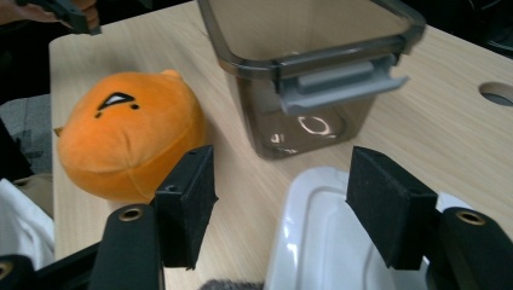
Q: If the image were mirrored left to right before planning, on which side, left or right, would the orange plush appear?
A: right
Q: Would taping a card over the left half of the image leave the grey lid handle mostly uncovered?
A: yes
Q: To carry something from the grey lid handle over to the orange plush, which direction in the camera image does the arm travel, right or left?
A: left
